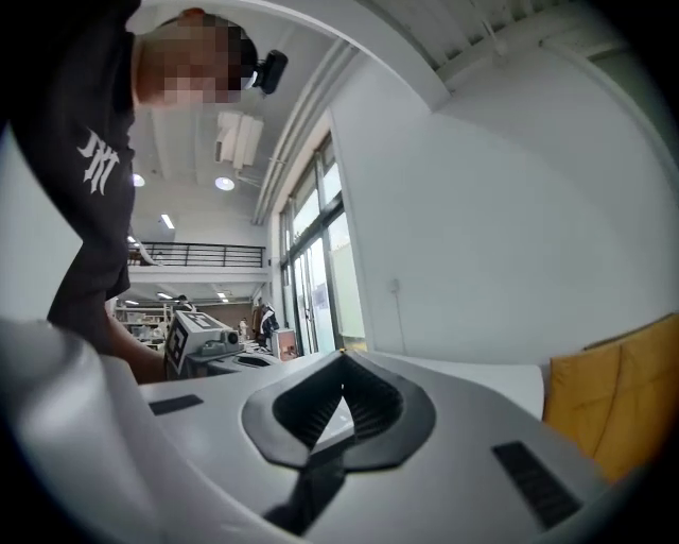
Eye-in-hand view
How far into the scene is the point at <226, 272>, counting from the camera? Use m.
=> 4.547 m
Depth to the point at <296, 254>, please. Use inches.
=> 142.7 in
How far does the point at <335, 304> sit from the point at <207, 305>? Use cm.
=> 528.9 cm
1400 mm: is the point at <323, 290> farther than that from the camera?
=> yes
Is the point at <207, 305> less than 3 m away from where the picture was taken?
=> no
